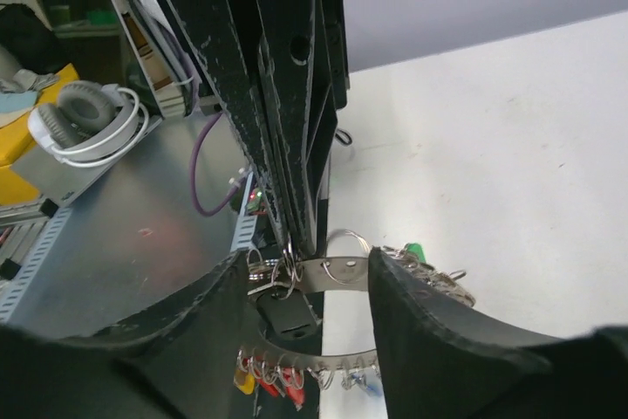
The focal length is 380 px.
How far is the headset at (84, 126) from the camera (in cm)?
67.9
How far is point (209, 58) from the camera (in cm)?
13.2
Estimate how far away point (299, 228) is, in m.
0.152
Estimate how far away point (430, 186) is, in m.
0.455
